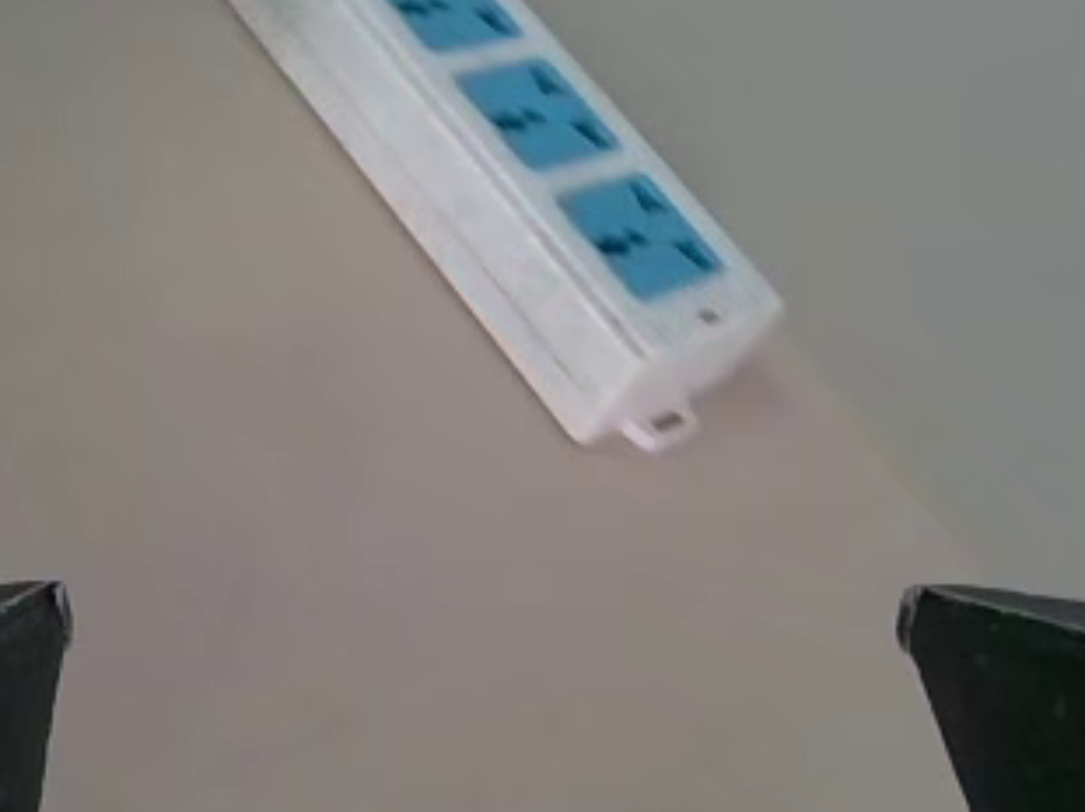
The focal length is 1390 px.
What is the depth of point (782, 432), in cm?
36.5
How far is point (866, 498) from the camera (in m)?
0.363
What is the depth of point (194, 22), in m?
0.366
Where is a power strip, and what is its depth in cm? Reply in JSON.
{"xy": [614, 292], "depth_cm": 31.3}
